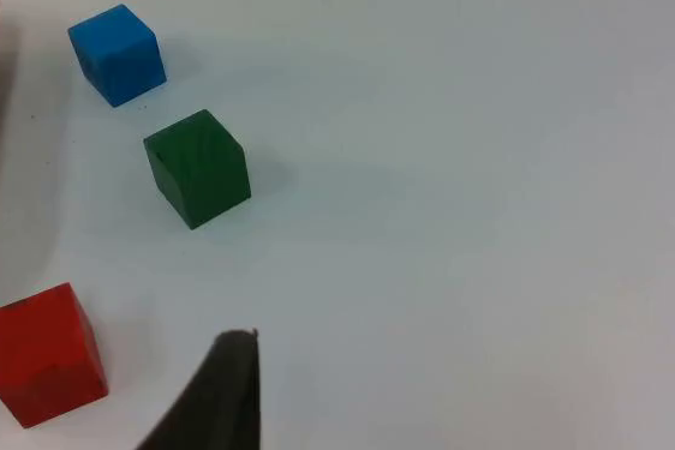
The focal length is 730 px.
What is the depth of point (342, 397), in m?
0.411
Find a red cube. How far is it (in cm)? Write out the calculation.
Location: (41, 342)
Edge pixels: (21, 301), (63, 412)
Apparent size = sqrt((63 - 21)**2 + (412 - 301)**2) = 119 px
Actual size ~ 6.6 cm
Depth = focal length * actual size / apparent size = 730 * 6.6 / 119 = 40.5 cm
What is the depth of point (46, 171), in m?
0.537
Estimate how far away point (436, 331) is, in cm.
43.4
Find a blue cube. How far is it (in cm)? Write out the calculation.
Location: (115, 47)
Edge pixels: (99, 14), (139, 94)
Apparent size = sqrt((139 - 99)**2 + (94 - 14)**2) = 89 px
Actual size ~ 6.7 cm
Depth = focal length * actual size / apparent size = 730 * 6.7 / 89 = 55.0 cm
